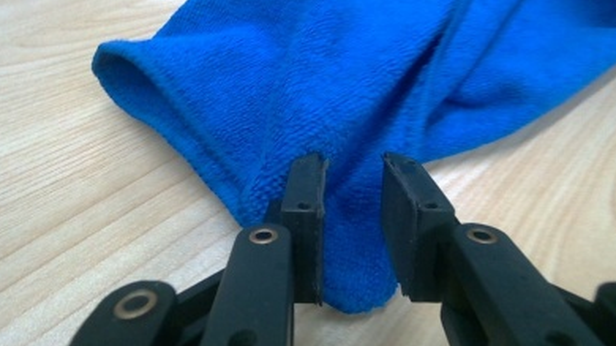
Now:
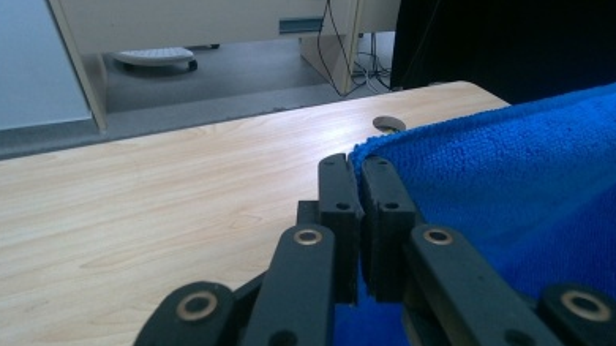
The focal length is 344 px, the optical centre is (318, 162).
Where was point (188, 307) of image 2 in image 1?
on the gripper
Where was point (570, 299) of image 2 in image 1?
on the gripper
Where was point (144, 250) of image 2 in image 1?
out of view
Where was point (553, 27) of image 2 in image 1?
out of view
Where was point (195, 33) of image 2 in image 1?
out of view
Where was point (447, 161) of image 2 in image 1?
moved
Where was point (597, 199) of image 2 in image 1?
out of view
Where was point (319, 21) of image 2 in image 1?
out of view
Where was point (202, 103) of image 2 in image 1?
out of view
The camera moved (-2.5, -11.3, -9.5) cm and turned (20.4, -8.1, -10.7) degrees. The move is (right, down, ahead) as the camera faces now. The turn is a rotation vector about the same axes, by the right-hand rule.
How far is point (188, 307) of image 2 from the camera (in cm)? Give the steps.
Same point in image 1: it moves with the camera, so can't triangulate
Estimated depth ≈ 5.8 cm
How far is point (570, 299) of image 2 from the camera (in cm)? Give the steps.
Same point in image 1: it moves with the camera, so can't triangulate
Estimated depth ≈ 5.8 cm
